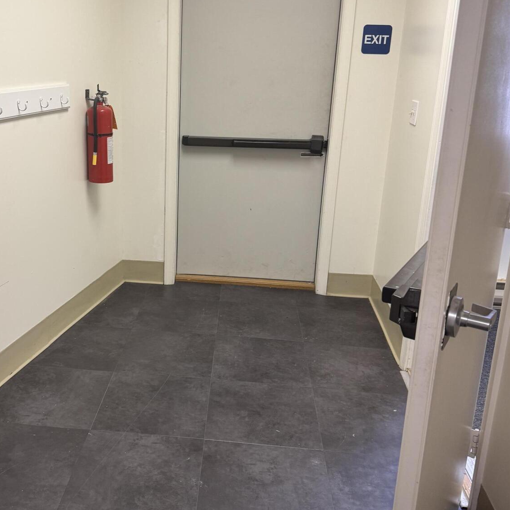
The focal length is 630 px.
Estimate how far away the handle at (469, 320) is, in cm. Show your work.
Opposite edges: (455, 284), (442, 348)
Real size ~ 11.5 cm
Size in pixels = sqrt((455 - 442)**2 + (348 - 284)**2) = 65 px
Distance from the camera = focal length * real size / size in pixels = 630 * 11.5 / 65 = 111.5 cm
